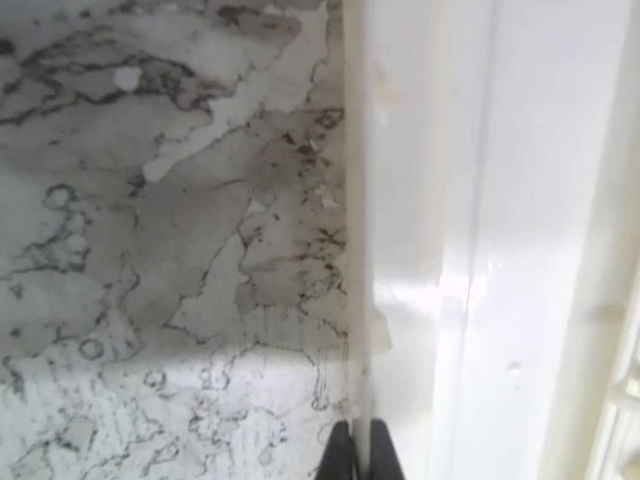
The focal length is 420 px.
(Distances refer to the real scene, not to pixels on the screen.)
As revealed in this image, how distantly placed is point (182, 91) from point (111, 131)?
15mm

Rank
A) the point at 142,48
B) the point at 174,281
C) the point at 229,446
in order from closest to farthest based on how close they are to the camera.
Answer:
the point at 142,48 < the point at 174,281 < the point at 229,446

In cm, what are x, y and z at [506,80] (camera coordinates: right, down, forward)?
(3.8, -3.0, 7.9)

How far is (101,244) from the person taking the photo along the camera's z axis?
0.088m

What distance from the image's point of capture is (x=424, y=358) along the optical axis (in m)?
0.111

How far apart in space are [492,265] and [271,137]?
59 mm

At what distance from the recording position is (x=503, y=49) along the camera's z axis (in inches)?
3.03

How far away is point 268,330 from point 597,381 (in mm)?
93

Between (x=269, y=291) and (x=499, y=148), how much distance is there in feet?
0.194

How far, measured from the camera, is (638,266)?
0.099m

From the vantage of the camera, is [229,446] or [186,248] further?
[229,446]

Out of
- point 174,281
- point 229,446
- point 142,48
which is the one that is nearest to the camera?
point 142,48

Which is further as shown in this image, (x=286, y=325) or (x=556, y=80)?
(x=286, y=325)

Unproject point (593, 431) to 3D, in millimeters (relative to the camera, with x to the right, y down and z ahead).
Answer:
(83, 54, 125)

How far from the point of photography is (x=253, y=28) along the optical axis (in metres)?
0.074

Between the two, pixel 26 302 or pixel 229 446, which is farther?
pixel 229 446

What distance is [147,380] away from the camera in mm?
103

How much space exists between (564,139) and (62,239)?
105 millimetres

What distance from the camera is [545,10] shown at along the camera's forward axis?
0.073 m

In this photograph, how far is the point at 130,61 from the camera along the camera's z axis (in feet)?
0.244

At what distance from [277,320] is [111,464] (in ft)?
0.182

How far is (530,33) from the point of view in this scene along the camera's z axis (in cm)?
7.5

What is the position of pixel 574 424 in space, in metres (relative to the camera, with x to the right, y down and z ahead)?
(0.076, 0.051, 0.123)
